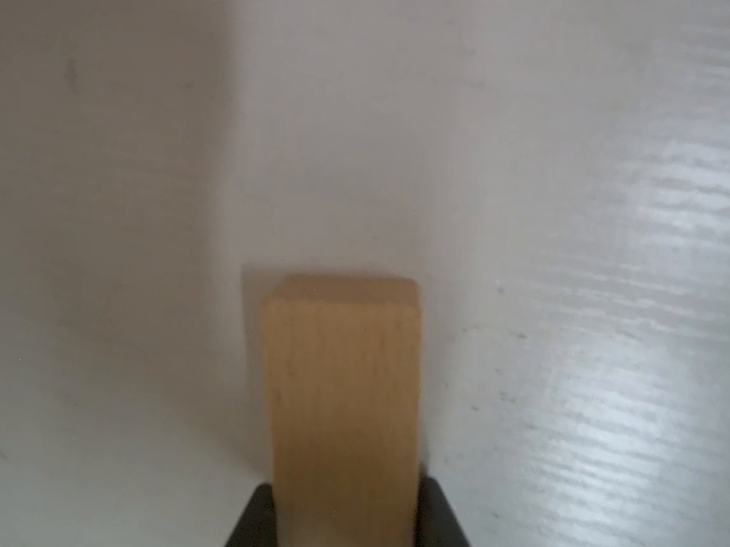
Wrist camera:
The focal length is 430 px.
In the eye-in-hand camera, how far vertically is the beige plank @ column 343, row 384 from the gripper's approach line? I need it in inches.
The TCP, moving up or down in the tool frame to center on the beige plank @ column 343, row 384, needs to go 1.4 inches up.

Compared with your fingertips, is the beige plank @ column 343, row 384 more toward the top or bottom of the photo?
The beige plank @ column 343, row 384 is nearer the top of the photo than the fingertips.

